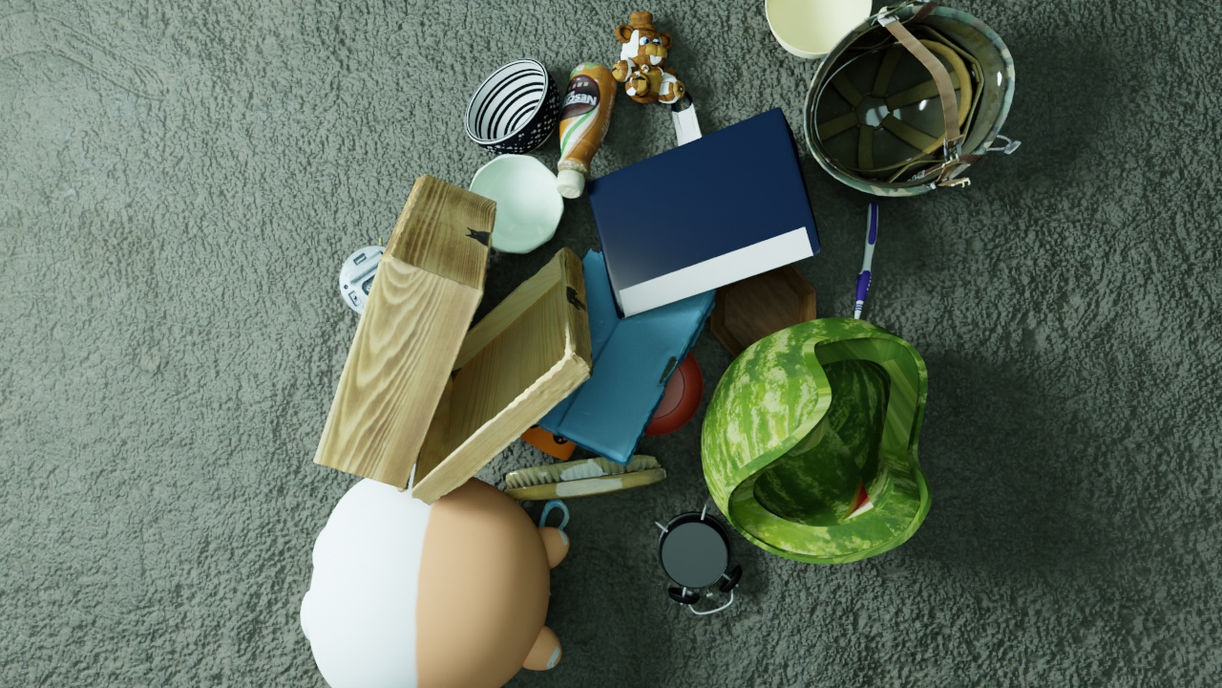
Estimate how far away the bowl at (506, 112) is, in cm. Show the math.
Edges: (466, 107), (560, 107)
True span ≈ 11.3 cm
Apparent span = 560 - 466 = 94 px
Focal length ≈ 880 px
Depth = focal length · true span / apparent span = 880 · 11.3 / 94 = 105.8 cm
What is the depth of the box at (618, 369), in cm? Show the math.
Edges: (601, 252), (541, 428)
True span ≈ 21.0 cm
Apparent span = √((601 - 541)² + (428 - 252)²) = 186 px
Depth = focal length · true span / apparent span = 880 · 21.0 / 186 = 99.4 cm
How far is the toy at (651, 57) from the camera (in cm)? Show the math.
Edges: (647, 11), (647, 103)
True span ≈ 11.0 cm
Apparent span = 103 - 11 = 92 px
Depth = focal length · true span / apparent span = 880 · 11.0 / 92 = 105.2 cm
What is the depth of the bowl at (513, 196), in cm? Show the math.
Edges: (500, 155), (537, 248)
True span ≈ 12.1 cm
Apparent span = √((537 - 500)² + (248 - 155)²) = 100 px
Depth = focal length · true span / apparent span = 880 · 12.1 / 100 = 106.5 cm
